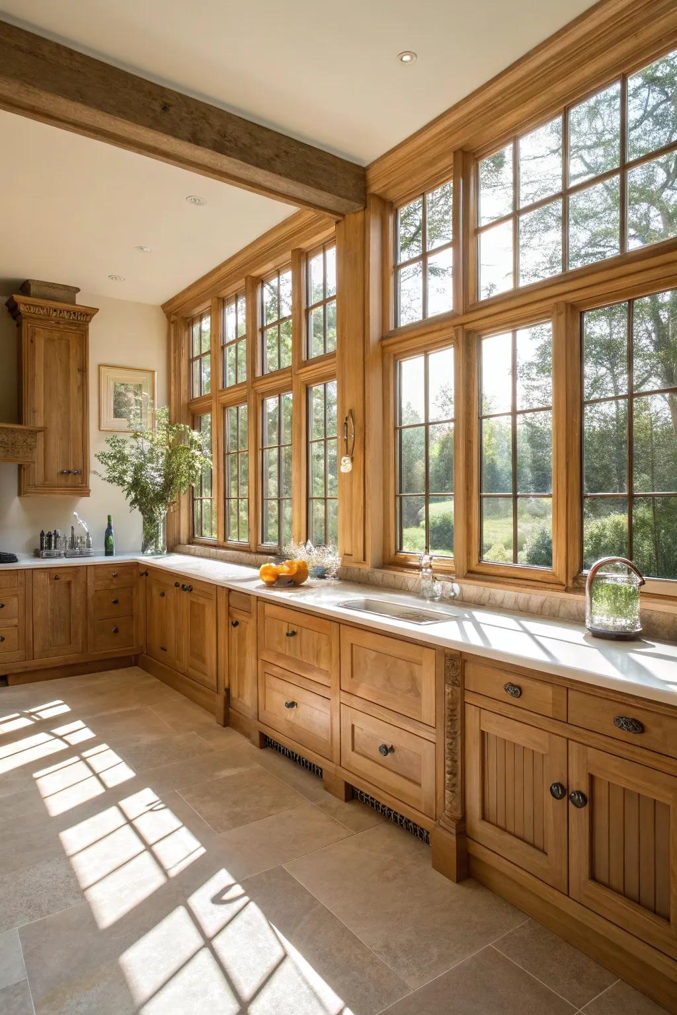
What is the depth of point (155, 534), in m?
5.62
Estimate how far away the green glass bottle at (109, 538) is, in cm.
555.1
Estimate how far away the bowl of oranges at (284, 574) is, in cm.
361.5
